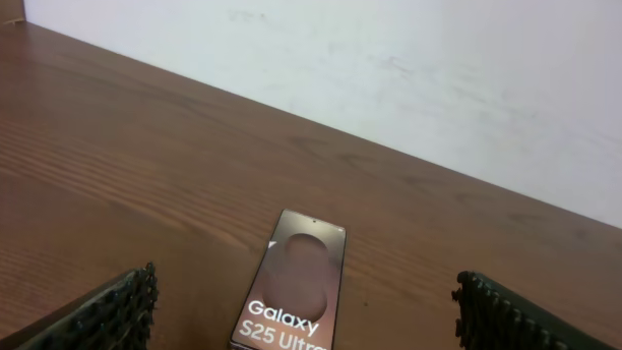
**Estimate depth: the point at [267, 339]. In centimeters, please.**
Around 24.2 centimeters.

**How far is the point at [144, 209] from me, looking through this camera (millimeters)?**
Around 318 millimeters.

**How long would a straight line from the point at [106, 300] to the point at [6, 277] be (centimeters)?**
Around 23.0 centimeters.

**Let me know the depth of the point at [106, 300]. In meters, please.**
Around 0.075 meters.

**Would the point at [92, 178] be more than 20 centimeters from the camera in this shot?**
Yes.

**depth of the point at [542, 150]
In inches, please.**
Around 23.8 inches.

